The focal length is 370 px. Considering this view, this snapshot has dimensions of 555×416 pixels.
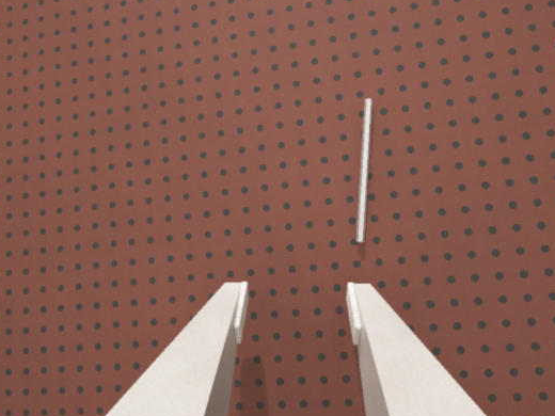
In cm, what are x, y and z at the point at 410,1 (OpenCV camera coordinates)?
(6.3, -9.7, 17.1)

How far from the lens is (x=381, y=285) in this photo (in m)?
0.160

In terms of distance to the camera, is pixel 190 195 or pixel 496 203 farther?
pixel 190 195

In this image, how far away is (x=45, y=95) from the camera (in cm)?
20.2

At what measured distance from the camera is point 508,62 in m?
0.160

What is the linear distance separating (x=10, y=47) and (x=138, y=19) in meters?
0.076

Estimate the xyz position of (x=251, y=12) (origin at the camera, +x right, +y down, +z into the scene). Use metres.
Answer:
(-0.013, -0.098, 0.185)

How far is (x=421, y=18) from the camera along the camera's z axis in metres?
0.169

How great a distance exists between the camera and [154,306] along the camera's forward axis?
0.585 ft

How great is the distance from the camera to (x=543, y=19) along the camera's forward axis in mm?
159

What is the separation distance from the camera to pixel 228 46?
186 mm

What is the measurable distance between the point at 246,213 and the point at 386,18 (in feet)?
0.374

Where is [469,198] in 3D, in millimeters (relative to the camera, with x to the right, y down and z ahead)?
(84, -4, 157)

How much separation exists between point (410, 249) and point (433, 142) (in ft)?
0.161

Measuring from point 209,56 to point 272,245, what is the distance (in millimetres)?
101

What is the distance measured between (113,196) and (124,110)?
45 mm

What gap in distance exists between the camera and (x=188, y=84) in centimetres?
18.7

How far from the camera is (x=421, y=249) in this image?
15.9 centimetres

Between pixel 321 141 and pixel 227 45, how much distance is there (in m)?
0.069
